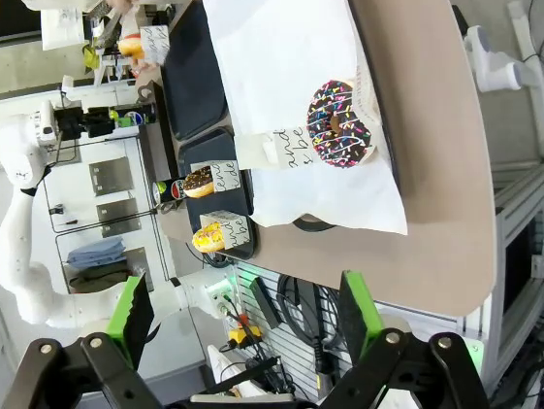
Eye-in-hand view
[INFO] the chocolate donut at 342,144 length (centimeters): 8.6
